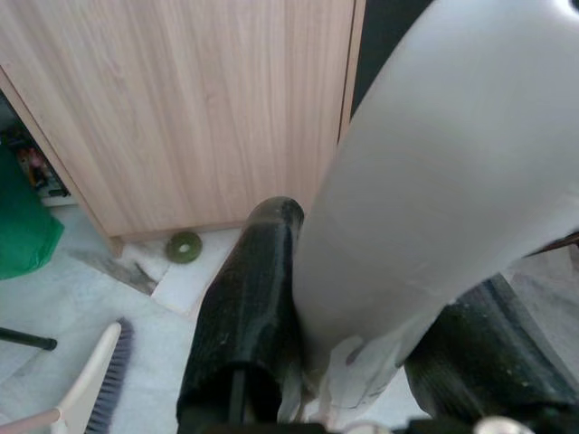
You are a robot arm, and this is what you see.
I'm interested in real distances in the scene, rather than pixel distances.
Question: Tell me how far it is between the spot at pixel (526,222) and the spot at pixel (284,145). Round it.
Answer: about 0.70 metres

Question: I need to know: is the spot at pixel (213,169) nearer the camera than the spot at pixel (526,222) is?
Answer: no

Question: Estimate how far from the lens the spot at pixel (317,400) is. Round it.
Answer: about 0.08 metres

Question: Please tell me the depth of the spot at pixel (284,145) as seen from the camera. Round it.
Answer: about 0.75 metres

